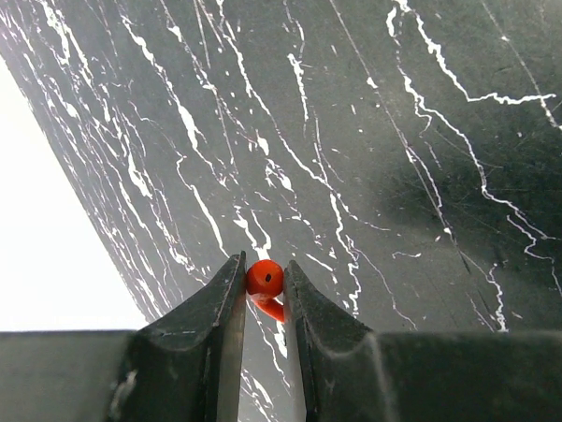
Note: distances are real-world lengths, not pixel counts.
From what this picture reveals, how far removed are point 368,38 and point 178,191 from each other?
19.2 cm

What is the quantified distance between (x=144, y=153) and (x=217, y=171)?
0.102 meters

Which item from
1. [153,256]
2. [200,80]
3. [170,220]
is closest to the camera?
[200,80]

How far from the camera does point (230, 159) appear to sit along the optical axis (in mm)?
211

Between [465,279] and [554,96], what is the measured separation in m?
0.067

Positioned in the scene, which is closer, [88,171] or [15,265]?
[88,171]

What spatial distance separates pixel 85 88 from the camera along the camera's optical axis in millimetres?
332

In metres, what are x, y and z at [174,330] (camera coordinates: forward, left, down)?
(0.071, 0.021, 0.023)

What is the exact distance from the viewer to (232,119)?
0.640ft

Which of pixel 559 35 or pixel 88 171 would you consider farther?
pixel 88 171

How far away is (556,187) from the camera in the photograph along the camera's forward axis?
103mm

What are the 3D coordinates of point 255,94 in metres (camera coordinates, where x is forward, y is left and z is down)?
(0.175, 0.012, -0.055)

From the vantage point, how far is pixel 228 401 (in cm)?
7.4

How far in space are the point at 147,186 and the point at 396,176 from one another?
0.793ft

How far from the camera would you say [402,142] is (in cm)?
13.1

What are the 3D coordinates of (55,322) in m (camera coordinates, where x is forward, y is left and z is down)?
(0.497, 0.315, 0.156)

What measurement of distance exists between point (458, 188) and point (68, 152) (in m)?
0.489

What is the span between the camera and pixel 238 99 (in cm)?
18.5

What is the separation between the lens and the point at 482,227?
12.3 centimetres

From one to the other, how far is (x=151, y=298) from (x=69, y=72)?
10.72 inches

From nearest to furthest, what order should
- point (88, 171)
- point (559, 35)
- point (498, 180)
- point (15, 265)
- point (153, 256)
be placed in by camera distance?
point (559, 35), point (498, 180), point (153, 256), point (88, 171), point (15, 265)

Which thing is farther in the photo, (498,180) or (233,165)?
(233,165)

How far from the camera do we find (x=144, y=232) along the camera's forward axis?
374mm
